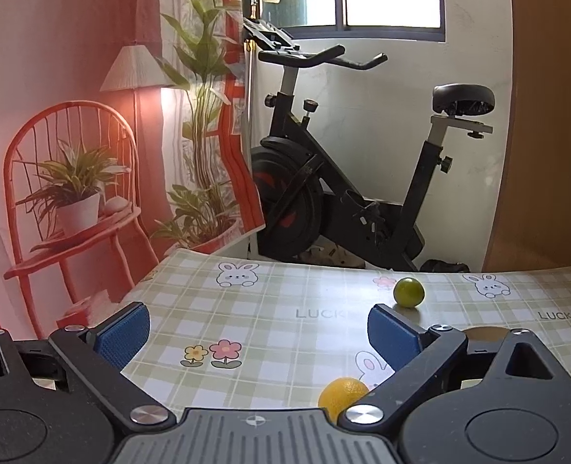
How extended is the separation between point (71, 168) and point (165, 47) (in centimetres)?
43.7

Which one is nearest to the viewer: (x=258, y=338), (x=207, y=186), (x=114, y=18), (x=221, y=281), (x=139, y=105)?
(x=258, y=338)

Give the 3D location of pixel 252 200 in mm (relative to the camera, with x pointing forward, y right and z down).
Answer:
(1375, -125, -120)

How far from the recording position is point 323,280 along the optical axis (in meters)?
0.61

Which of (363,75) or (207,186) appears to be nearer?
(207,186)

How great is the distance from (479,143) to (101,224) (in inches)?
51.61

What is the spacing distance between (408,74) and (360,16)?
0.41 meters

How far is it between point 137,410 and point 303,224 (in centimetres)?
135.3

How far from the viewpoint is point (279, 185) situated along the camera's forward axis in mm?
1401

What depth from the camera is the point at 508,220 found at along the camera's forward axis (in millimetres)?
706

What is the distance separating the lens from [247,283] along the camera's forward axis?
0.60 meters

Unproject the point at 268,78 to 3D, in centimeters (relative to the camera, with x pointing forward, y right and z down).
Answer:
(157.6, -7.0, -70.3)

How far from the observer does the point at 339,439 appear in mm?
56

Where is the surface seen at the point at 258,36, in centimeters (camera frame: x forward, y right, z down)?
(113.4, -8.5, -67.4)

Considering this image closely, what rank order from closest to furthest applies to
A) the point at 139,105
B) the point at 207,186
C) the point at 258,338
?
the point at 258,338, the point at 139,105, the point at 207,186

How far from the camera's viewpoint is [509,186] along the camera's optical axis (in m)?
0.68

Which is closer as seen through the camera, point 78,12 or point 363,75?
point 78,12

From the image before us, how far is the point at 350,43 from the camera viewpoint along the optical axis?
131.8 cm

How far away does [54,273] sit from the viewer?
2.521 feet

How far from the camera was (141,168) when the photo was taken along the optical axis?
3.184 ft

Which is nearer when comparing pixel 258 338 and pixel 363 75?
pixel 258 338

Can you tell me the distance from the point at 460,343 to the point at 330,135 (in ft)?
4.99

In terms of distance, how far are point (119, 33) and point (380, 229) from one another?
102.8cm
